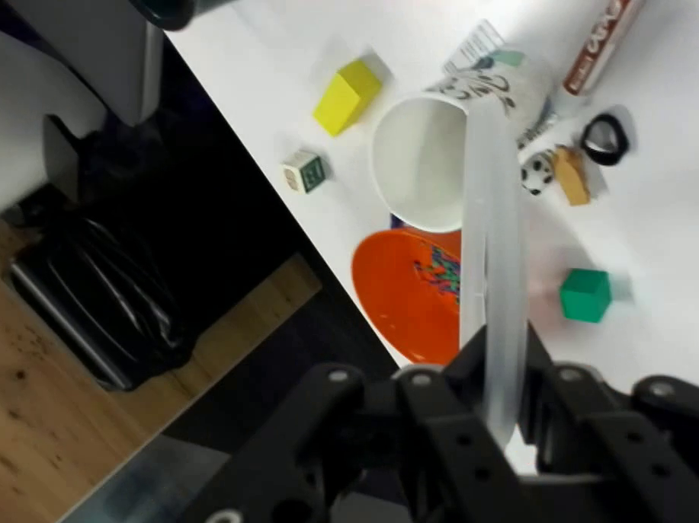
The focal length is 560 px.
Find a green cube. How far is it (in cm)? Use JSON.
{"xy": [587, 291], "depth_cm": 42.3}
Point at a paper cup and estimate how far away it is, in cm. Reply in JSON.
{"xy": [421, 130], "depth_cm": 33.6}
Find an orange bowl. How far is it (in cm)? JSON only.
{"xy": [407, 257], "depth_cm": 55.1}
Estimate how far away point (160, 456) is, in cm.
448.1
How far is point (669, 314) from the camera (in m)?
0.425
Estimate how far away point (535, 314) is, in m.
0.517
